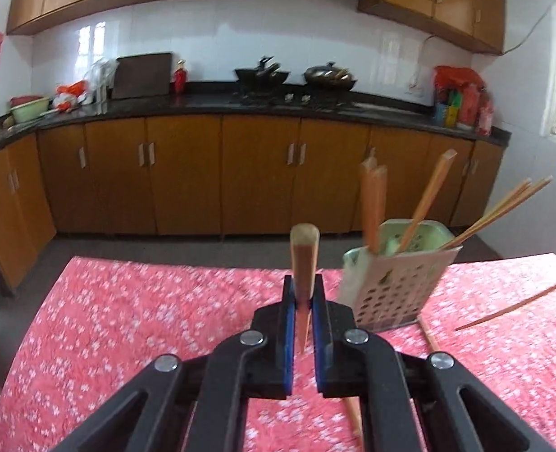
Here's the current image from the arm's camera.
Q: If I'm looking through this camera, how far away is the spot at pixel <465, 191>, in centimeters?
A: 158.7 cm
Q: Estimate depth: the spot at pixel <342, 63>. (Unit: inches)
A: 63.4 in
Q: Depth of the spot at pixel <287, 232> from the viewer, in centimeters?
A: 159.7 cm
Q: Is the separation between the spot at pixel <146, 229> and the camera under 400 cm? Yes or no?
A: Yes
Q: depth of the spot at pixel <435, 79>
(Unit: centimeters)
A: 163.1 cm
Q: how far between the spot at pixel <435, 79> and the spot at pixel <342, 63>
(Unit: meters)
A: 0.760 m
